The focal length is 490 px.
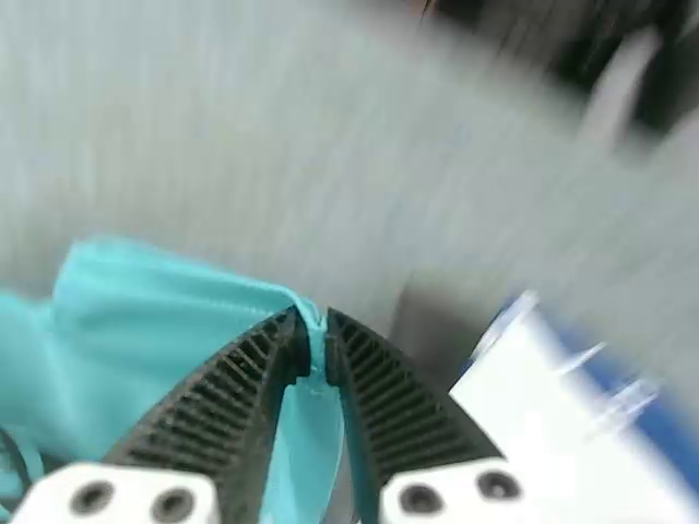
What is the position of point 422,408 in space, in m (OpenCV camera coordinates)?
(0.015, 0.029, 0.094)

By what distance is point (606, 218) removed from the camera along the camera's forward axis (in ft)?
1.289

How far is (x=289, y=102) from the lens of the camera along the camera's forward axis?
1.257 ft

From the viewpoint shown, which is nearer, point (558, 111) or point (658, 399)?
point (658, 399)

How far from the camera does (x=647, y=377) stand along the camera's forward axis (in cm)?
36.1

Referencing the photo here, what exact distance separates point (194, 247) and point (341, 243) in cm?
10.2

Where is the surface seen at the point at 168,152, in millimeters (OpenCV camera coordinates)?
(-126, -75, 360)

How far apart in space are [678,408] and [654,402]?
0.105m

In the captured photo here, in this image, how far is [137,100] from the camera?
1.207 feet

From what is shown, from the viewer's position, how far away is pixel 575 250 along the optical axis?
1.252ft

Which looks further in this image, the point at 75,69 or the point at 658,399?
the point at 75,69

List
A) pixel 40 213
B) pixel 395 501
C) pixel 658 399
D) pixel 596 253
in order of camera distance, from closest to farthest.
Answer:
1. pixel 395 501
2. pixel 658 399
3. pixel 40 213
4. pixel 596 253

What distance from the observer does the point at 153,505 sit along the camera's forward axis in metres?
0.070

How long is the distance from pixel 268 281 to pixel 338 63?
0.609 ft

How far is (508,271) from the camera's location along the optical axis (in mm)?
370

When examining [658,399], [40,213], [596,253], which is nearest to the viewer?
[658,399]

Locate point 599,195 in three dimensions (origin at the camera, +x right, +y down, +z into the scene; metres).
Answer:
(0.204, -0.048, 0.398)

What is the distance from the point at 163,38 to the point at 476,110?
9.93 inches

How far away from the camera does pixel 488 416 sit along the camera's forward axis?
0.889 ft

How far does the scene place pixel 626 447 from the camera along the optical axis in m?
0.272

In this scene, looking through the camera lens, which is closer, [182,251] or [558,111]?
[182,251]

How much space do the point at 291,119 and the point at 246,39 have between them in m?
0.076

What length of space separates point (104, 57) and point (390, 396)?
0.378 meters
